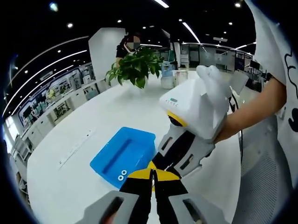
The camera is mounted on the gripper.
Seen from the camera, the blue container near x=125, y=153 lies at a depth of 11.4 inches.
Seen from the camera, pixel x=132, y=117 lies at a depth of 17.9 inches.
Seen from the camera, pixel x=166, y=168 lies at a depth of 6.2 inches.
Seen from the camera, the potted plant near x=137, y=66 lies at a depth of 19.0 inches.
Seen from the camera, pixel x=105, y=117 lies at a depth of 19.6 inches.
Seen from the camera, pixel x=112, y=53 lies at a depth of 88.6 inches.
